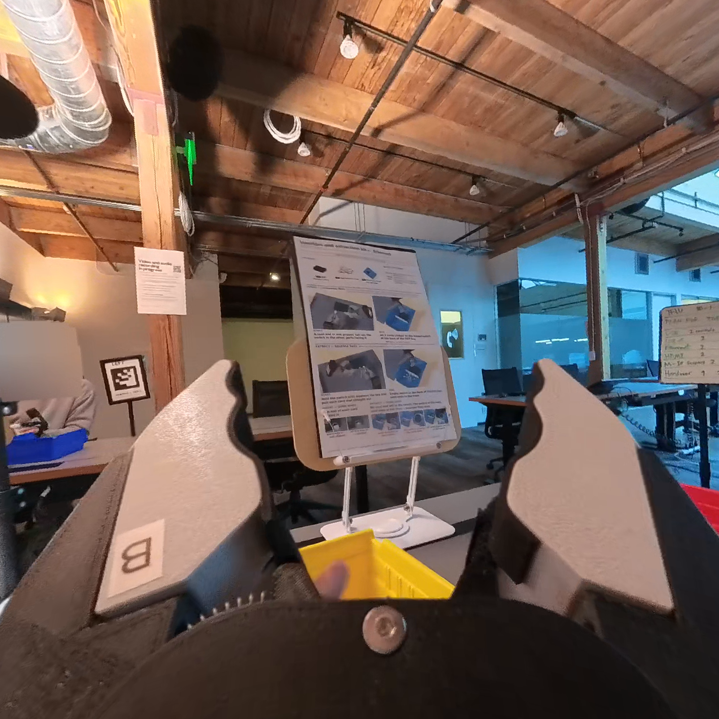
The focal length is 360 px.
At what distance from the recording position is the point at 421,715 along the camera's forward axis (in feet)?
0.127

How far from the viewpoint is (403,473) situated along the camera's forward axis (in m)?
3.500

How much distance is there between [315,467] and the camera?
0.596 meters

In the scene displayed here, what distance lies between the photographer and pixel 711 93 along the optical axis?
3.246 meters

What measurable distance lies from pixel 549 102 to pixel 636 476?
4.483 meters

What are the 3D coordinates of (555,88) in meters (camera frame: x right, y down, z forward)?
(1.772, -2.389, 3.245)

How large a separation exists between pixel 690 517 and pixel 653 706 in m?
0.039

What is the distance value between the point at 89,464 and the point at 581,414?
183.6cm

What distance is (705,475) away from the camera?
1.320 m

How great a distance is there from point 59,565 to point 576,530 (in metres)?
0.090

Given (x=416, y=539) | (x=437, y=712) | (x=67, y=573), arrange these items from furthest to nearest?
(x=416, y=539) → (x=67, y=573) → (x=437, y=712)

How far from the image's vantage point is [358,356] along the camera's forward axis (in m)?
0.682

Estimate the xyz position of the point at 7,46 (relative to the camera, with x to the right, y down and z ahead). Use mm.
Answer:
(-2062, -1833, 2459)

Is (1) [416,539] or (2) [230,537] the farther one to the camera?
(1) [416,539]

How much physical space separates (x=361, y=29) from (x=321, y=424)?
324.4 cm

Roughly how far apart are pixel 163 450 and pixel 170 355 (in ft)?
9.121

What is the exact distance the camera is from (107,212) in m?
5.362

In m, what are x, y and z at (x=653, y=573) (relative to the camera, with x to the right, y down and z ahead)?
(0.048, 0.035, 0.053)

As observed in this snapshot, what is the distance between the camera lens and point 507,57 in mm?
2949

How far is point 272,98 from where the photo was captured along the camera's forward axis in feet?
9.849

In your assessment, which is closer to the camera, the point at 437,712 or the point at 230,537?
the point at 437,712

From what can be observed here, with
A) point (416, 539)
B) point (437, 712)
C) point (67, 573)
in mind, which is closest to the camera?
point (437, 712)
